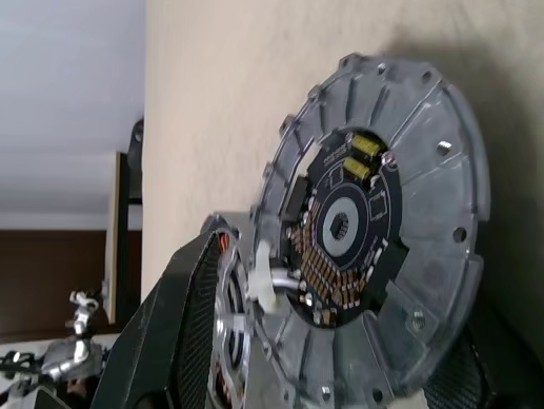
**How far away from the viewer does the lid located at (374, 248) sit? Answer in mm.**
Approx. 89 millimeters.

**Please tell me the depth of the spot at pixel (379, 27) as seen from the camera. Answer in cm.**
Approx. 12.7 centimeters.

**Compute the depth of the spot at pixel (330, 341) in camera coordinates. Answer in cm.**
Approx. 9.5 centimeters.

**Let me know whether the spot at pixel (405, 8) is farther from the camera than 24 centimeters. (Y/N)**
N.

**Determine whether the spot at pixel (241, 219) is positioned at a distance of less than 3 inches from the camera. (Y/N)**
N.

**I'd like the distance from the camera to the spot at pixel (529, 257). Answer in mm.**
Approx. 84 millimeters.

